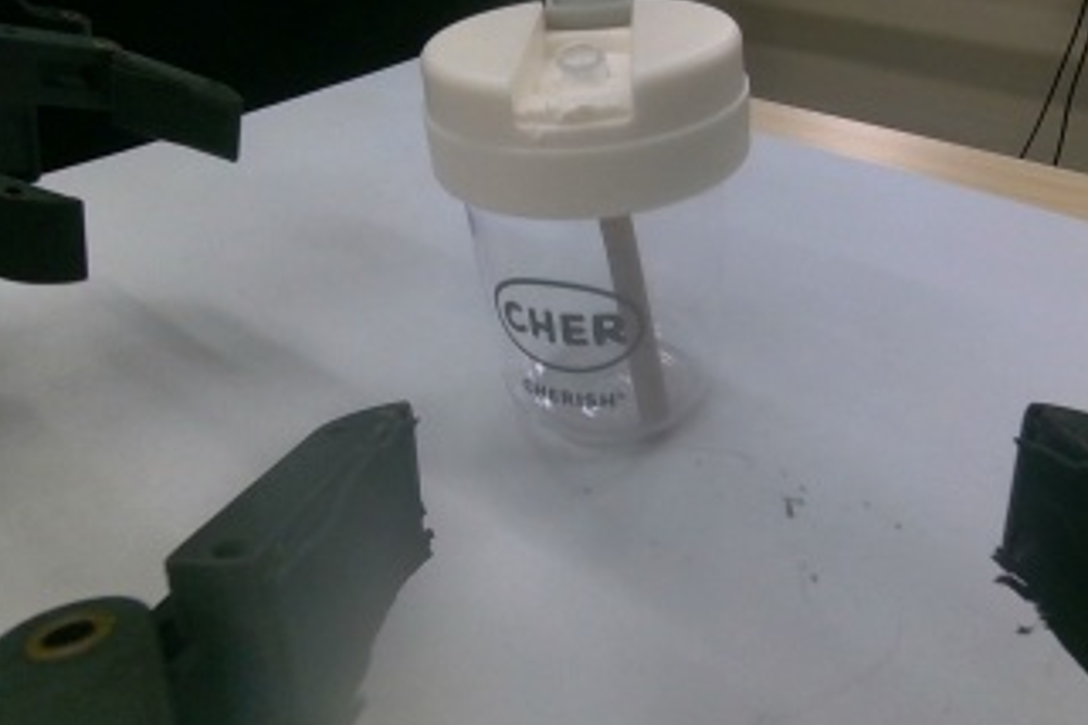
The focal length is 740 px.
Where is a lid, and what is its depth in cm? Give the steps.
Location: (584, 89)
Edges: (428, 101), (747, 101)
Size in pixels = 747 − 428 = 319 px
Physical size ≈ 7.3 cm
Distance from the camera = focal length × physical size / size in pixels = 740 × 7.3 / 319 = 16.9 cm
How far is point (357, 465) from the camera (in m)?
0.078
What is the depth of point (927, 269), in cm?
30.1
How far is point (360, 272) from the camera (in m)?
0.321
